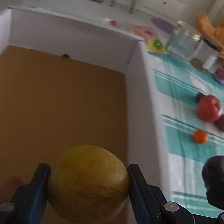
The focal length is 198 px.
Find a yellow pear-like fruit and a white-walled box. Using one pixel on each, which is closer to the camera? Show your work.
Yellow pear-like fruit: at (88, 183), depth ≈ 9.1 cm
White-walled box: at (141, 98), depth ≈ 31.3 cm
Depths: 9.1 < 31.3
Answer: yellow pear-like fruit
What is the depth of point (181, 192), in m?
0.302
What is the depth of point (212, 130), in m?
0.430
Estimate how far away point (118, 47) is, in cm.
40.9
